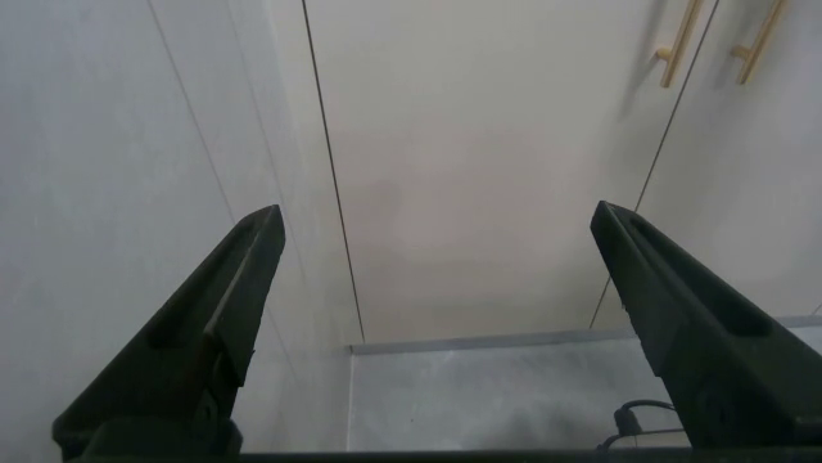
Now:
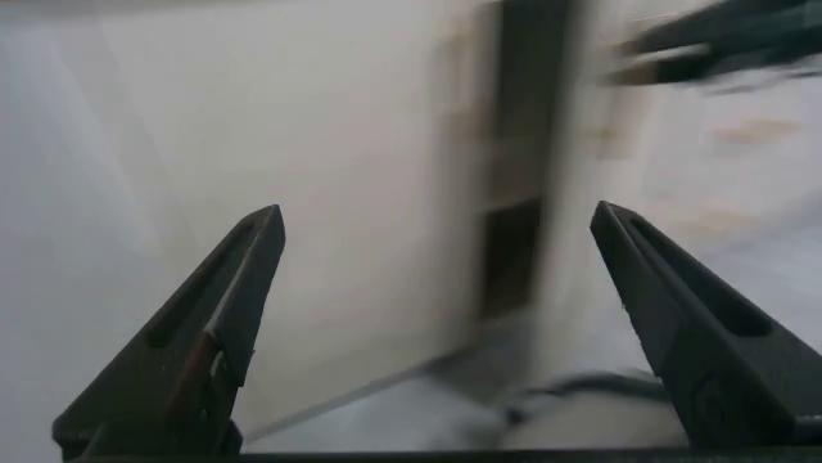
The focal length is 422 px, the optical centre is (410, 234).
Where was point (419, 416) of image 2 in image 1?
[514, 385]
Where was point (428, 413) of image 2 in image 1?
[524, 386]
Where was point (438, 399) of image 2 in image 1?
[539, 375]
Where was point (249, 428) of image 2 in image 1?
[350, 344]
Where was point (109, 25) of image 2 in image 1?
out of view
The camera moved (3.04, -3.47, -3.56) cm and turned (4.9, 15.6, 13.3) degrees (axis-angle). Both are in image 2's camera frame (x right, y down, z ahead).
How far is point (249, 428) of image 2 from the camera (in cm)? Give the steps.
In image 1: (350, 344)
Lens distortion: small
With the camera's turn undone = (350, 344) rotated by (-4.9, -15.6, -13.3) degrees = (258, 419)
Disparity in x = 258 − 249 = 9 px, too small to triangulate
Depth ≈ 69.9 cm
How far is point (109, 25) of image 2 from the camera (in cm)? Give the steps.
In image 1: out of view, so can't triangulate
Depth ≈ 32.6 cm
